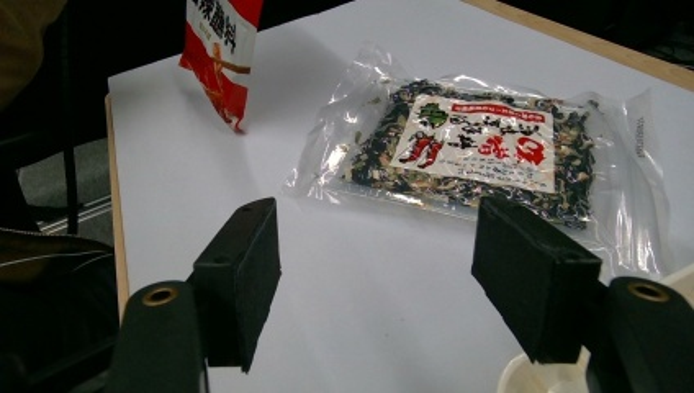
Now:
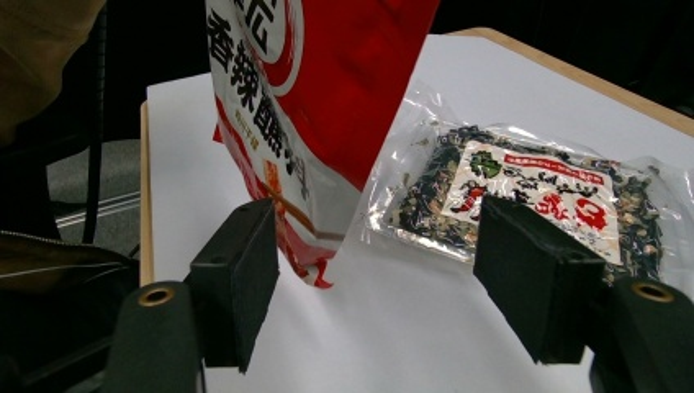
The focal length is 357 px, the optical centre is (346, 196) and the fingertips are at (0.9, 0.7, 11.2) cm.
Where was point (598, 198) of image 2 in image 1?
[538, 136]
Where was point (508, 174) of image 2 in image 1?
[454, 122]
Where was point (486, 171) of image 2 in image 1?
[434, 121]
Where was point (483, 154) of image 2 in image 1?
[431, 106]
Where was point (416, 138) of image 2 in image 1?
[368, 98]
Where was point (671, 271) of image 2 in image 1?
[600, 193]
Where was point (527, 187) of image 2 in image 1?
[472, 132]
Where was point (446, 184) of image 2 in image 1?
[395, 137]
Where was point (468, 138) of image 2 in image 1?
[418, 92]
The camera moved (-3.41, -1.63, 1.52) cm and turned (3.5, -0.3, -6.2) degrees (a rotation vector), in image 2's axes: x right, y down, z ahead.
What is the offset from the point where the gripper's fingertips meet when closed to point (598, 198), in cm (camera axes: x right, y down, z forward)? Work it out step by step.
In image 1: (538, 136)
Lens distortion: small
With the camera's turn undone = (538, 136) rotated by (-3.5, 0.3, 6.2) degrees = (543, 179)
Parallax in x = 543 − 598 = -55 px
Pixels from centre = 543 − 346 = 197 px
Depth = (focal length × move right − pixels from centre × move ahead) ÷ parallax = (357 × (-3.41) − 197 × 1.52) ÷ (-55) = (-1217.37 − 299.44) ÷ (-55) = -1516.81 ÷ (-55) = 27.6 cm
Right of the camera ≈ 19.7 cm
Down from the camera ≈ 0.2 cm
Offset = (right, down, depth) − fingertips = (19.7, 0.2, 27.6) − (0.9, 0.7, 11.2) = (18.8, -0.5, 16.4) cm
Would the fingertips close on that exact spot? no
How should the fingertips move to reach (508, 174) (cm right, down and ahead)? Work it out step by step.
In image 1: (454, 122)
Lens distortion: small
With the camera's turn undone = (454, 122) rotated by (-3.5, 0.3, 6.2) degrees = (461, 156)
Parallax in x = 461 − 508 = -47 px
Pixels from centre = 461 − 346 = 115 px
Depth = (focal length × move right − pixels from centre × move ahead) ÷ parallax = (357 × (-3.41) − 115 × 1.52) ÷ (-47) = (-1217.37 − 174.8) ÷ (-47) = -1392.17 ÷ (-47) = 29.6 cm
Right of the camera = (x − centre x) × depth ÷ focal length = (508 − 346) × 29.6 ÷ 357 = 13.4 cm
Down from the camera = (y − centre y) × depth ÷ focal length = (174 − 196) × 29.6 ÷ 357 = -1.8 cm
Offset = (right, down, depth) − fingertips = (13.4, -1.8, 29.6) − (0.9, 0.7, 11.2) = (12.5, -2.5, 18.4) cm
Would the fingertips close on that exact spot? no
